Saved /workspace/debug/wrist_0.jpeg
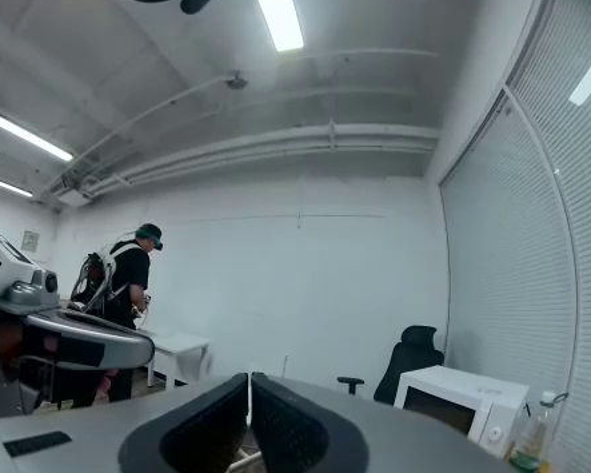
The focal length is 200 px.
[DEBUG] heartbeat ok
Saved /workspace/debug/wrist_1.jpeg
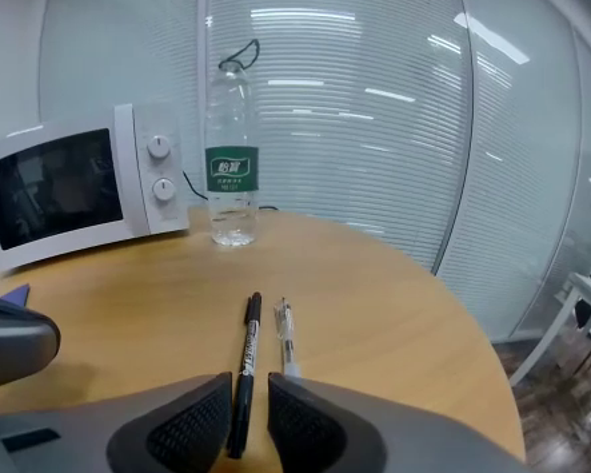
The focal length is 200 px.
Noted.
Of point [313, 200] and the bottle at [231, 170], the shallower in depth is the bottle at [231, 170].
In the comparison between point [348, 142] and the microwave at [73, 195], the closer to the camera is the microwave at [73, 195].
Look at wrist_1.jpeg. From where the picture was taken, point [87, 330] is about 0.4 ft away.
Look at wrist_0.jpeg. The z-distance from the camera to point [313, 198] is 7.3 ft.
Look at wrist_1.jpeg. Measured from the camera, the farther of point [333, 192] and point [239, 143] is point [333, 192].
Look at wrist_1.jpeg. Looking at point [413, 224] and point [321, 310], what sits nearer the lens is point [321, 310].
